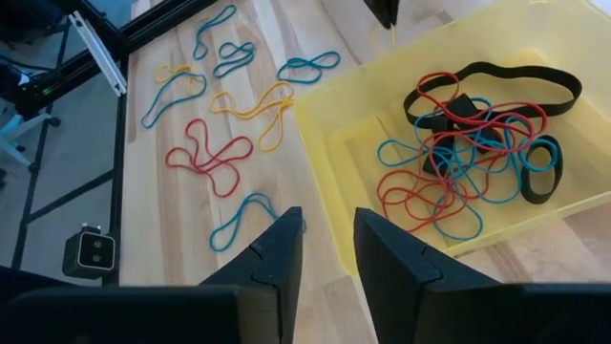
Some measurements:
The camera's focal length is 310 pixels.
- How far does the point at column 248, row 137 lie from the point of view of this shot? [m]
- 0.400 meters
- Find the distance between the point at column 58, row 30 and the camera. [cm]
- 293.7 centimeters
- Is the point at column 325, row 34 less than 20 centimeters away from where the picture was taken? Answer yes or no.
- No
